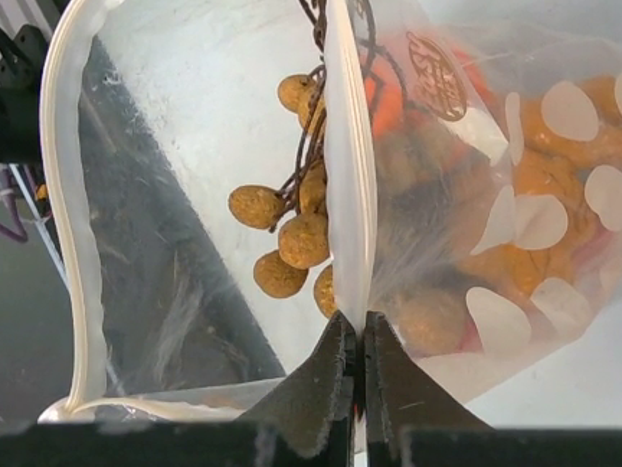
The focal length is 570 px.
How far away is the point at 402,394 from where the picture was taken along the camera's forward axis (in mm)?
89

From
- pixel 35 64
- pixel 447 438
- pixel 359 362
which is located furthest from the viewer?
pixel 35 64

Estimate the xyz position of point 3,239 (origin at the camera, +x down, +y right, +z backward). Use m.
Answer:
(0.007, -0.313, -0.606)

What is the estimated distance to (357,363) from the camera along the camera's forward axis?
0.111 metres

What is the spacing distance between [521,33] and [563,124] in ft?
0.241

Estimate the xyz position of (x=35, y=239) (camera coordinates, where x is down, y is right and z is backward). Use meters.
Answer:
(0.006, -0.269, -0.578)

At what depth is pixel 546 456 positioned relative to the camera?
32 mm

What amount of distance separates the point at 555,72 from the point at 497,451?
31.0cm

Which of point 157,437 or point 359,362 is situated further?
point 359,362

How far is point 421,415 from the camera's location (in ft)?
0.261

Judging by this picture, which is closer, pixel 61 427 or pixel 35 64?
pixel 61 427

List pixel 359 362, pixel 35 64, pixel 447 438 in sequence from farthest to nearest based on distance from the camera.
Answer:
pixel 35 64 > pixel 359 362 > pixel 447 438

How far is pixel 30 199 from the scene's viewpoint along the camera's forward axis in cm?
57.7

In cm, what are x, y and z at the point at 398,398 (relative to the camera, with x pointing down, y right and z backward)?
(2.6, 1.4, -8.7)

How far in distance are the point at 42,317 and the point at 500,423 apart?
451 mm

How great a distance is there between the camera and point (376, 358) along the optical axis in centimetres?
10.7

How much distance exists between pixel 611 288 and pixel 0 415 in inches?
24.37

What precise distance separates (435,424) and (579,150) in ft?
0.786

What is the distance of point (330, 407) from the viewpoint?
0.278ft

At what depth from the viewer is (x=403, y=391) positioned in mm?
91

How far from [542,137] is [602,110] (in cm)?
4.8

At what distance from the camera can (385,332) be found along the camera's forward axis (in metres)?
0.125
